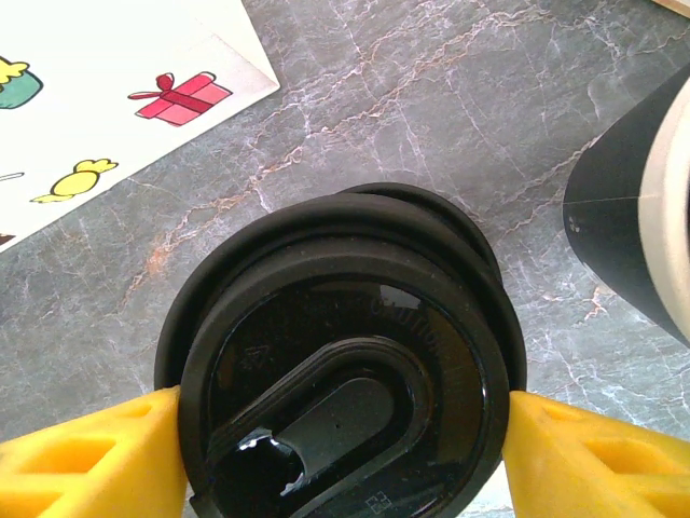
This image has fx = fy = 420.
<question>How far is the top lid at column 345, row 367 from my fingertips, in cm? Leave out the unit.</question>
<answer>1.4</answer>
